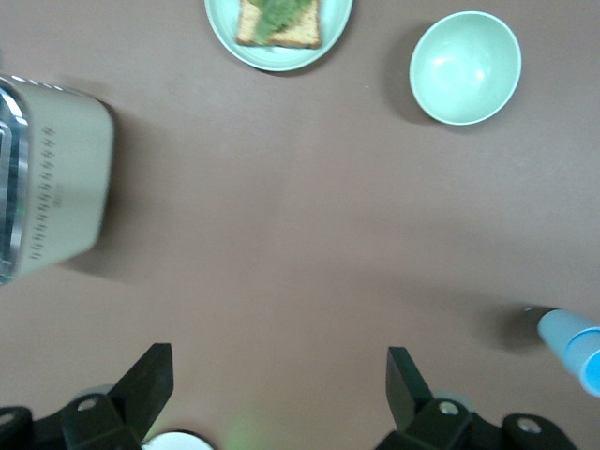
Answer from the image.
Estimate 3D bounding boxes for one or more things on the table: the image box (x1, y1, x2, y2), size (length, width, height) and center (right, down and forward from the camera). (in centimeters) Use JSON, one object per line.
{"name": "mint green bowl", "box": [410, 11, 521, 126], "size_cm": [13.1, 13.0, 5.3], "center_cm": [21.1, -20.3, 48.1]}

